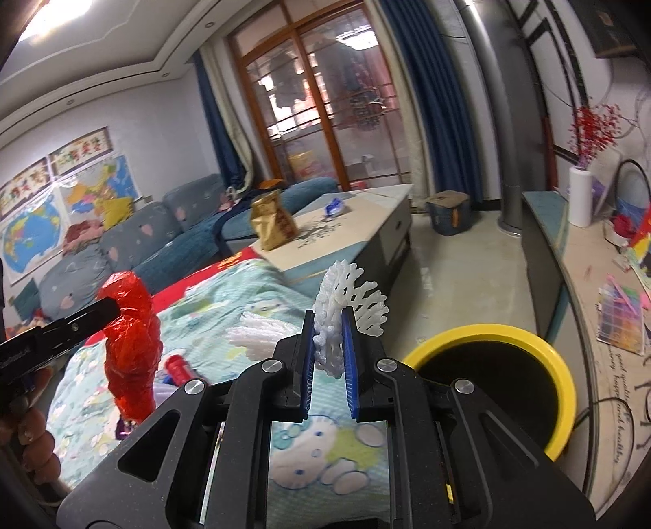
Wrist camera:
Question: Where in the image do you see the yellow-rimmed black bin, and how far from the camera (in cm)?
Answer: (488, 379), 33 cm

